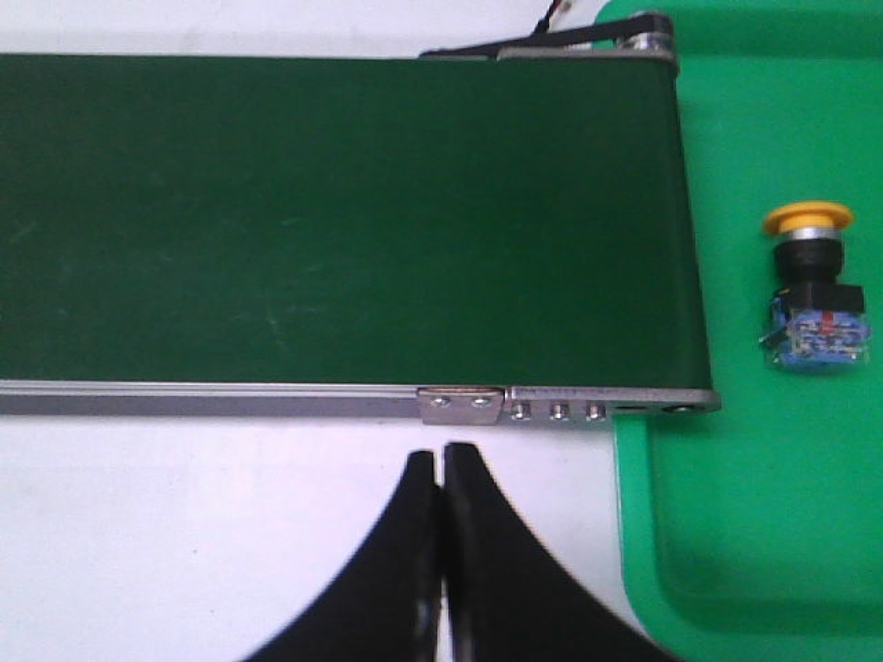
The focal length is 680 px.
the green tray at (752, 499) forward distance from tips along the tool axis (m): 0.158
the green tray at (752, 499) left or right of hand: right
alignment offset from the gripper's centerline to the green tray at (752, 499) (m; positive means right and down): [0.135, 0.112]
